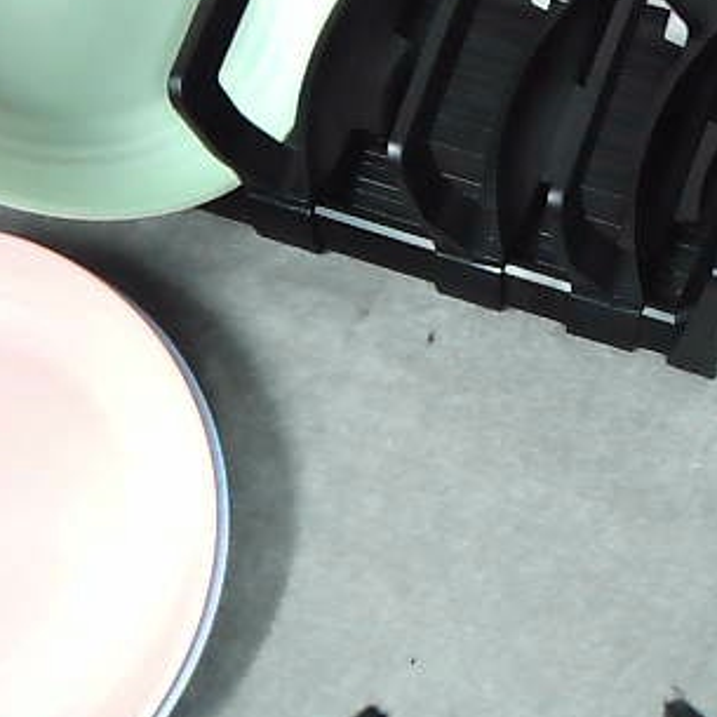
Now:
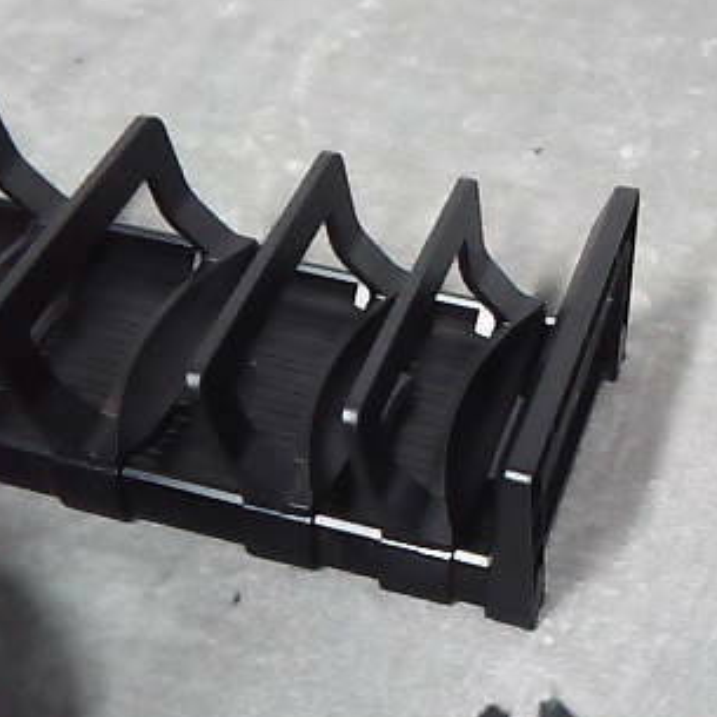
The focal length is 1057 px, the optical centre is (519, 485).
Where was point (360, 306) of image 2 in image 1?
[540, 6]
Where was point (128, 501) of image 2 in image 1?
[320, 236]
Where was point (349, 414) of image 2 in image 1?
[554, 196]
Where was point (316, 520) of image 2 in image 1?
[506, 270]
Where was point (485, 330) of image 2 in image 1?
[676, 37]
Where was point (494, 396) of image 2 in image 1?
[684, 123]
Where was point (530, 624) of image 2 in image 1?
[710, 372]
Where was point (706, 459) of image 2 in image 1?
out of view
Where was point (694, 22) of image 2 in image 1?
out of view
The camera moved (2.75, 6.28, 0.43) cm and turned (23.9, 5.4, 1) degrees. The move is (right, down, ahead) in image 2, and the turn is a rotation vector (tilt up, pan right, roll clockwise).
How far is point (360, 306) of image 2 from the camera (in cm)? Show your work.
Match in image 1: (540, 6)
Lens distortion: small
Corrected for the turn = (540, 6) rotated by (-23.9, -5.4, -1) degrees = (437, 476)
Parallax in y = 476 - 306 = 170 px
Pixels from centre = 476 - 485 = -9 px
Depth = (focal length * move down - pixels from centre * move ahead) / parallax = (1057 * 6.28 - (-9) * 0.43) / 170 = (6637.96 - (-3.87)) / 170 = 6641.83 / 170 = 39.1 cm
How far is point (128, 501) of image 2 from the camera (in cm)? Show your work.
Match in image 1: (320, 236)
Lens distortion: small
Corrected for the turn = (320, 236) rotated by (-23.9, -5.4, -1) degrees = (215, 688)
Parallax in y = 688 - 501 = 187 px
Pixels from centre = 688 - 485 = 203 px
Depth = (focal length * move down - pixels from centre * move ahead) / parallax = (1057 * 6.28 - 203 * 0.43) / 187 = (6637.96 - 87.29) / 187 = 6550.67 / 187 = 35.0 cm
